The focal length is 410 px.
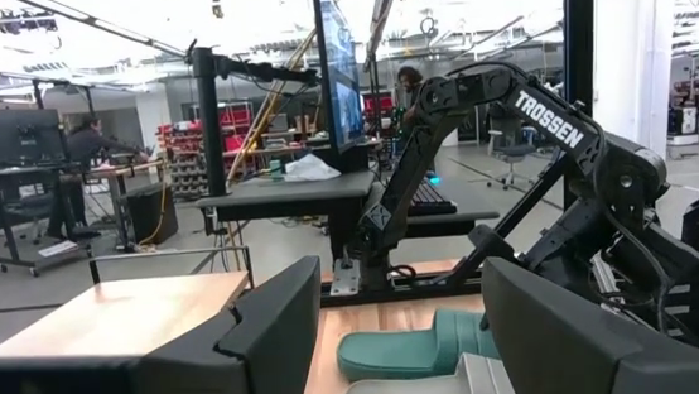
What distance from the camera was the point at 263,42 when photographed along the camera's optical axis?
4.914 m

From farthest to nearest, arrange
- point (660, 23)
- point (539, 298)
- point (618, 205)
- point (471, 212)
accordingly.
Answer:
point (660, 23), point (471, 212), point (618, 205), point (539, 298)

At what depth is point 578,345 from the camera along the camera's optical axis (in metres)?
0.065

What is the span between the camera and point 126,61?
4.935m

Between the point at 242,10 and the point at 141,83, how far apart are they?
59.10 inches

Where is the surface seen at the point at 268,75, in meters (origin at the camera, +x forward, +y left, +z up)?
(1.185, 0.232, 0.348)

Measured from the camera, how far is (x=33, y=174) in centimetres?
370.0

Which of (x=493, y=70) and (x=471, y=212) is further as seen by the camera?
(x=471, y=212)

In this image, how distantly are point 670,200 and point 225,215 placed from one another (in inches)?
153.53

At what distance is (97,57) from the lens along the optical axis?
16.160 ft

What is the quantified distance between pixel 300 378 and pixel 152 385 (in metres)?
0.054

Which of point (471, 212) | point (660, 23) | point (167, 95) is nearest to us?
point (471, 212)

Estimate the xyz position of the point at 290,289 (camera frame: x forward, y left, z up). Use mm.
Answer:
(83, 12, -19)

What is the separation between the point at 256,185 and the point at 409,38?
13.877 ft

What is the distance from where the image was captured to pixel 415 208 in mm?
1020

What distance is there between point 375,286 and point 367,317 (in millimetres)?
68

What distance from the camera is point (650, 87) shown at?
3.158 m

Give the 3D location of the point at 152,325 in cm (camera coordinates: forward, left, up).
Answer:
(64.5, 30.8, -20.1)

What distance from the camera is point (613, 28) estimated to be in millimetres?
3115

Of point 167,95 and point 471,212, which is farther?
point 167,95

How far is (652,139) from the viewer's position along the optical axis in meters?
3.248

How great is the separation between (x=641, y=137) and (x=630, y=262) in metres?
3.523

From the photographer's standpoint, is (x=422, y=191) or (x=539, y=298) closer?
(x=539, y=298)
